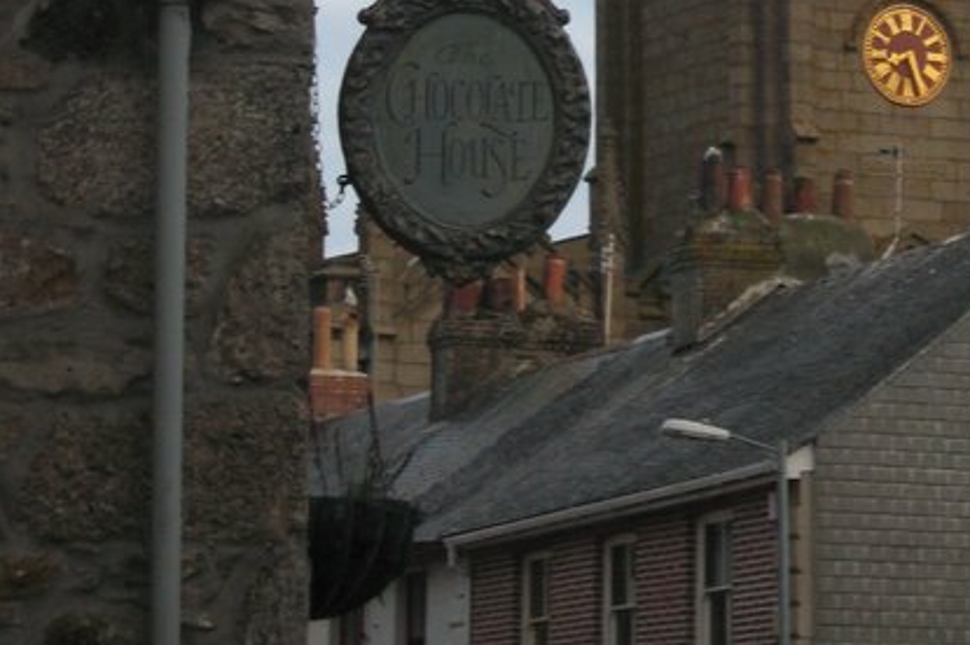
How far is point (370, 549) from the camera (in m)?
11.53
